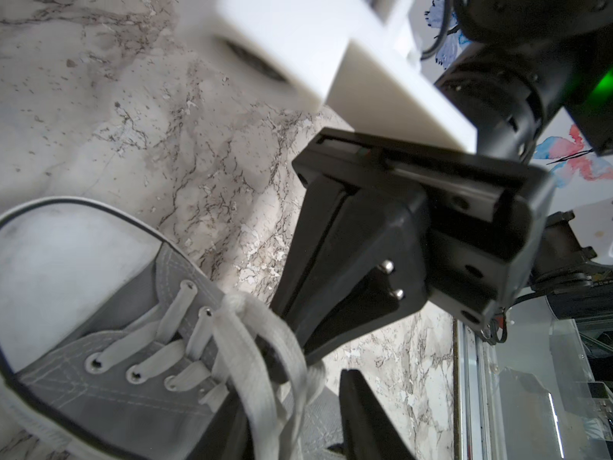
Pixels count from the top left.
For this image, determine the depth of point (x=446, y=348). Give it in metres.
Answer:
0.326 m
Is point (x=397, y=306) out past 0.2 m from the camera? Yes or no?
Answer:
No
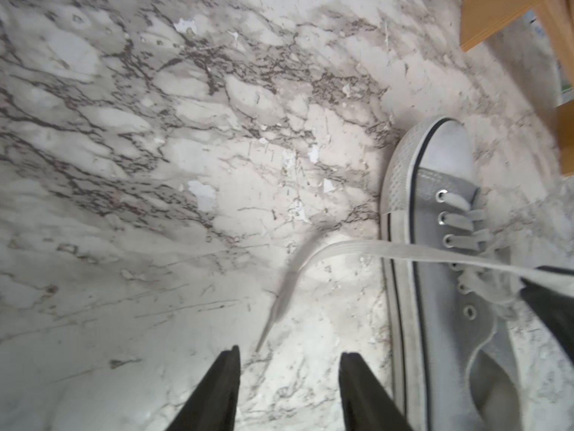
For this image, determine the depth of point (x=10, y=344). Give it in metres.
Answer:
0.093 m
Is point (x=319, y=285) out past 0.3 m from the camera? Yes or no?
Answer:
No
